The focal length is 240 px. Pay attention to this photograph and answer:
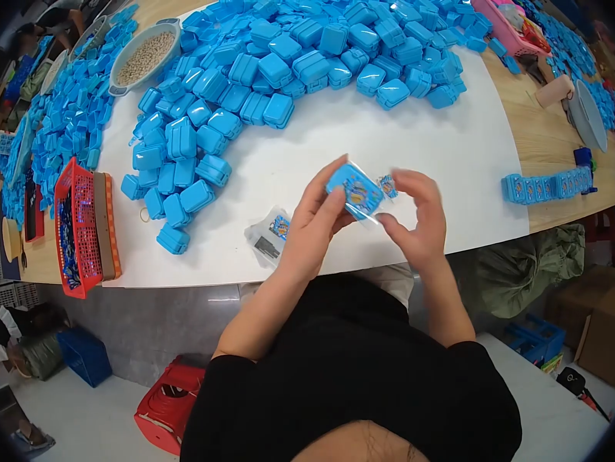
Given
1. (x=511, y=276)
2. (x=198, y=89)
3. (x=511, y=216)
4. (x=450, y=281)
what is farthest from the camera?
(x=511, y=276)

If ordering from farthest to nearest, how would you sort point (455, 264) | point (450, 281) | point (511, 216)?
point (455, 264), point (511, 216), point (450, 281)

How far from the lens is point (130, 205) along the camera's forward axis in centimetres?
43.9

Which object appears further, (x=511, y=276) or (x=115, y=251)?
(x=511, y=276)

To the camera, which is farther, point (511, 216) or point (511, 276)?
point (511, 276)

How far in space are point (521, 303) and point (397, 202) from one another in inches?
30.87

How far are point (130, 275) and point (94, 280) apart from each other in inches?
4.03

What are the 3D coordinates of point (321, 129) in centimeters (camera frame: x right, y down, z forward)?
(2.5, -18.7, 40.8)

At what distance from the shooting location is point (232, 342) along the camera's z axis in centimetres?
31.2

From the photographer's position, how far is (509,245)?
605 mm

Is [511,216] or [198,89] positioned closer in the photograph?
[198,89]

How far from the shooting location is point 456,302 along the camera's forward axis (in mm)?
283

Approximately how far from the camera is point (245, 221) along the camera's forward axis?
421mm

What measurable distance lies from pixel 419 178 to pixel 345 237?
0.617 ft

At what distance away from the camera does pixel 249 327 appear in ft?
0.981

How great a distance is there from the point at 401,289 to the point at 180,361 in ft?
4.457

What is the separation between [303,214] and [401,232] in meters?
0.116

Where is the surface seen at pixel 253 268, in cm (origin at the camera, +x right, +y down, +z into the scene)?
(-9.8, 6.8, 42.3)

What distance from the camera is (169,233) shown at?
0.390 m

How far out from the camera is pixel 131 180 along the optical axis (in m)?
0.389

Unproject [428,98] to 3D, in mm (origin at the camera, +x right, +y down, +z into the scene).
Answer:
(247, -269, 378)

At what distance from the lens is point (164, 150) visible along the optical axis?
0.367 meters

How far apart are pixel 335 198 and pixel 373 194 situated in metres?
0.042
